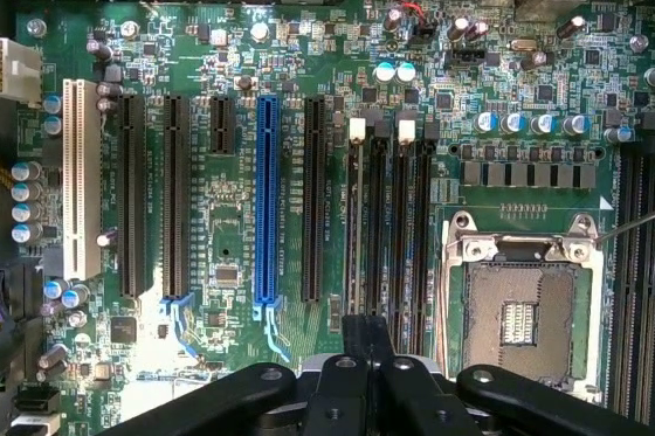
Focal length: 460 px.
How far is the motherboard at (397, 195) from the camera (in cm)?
20.9
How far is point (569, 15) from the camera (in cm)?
20.3
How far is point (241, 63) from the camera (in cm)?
20.7
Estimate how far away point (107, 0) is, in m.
0.206
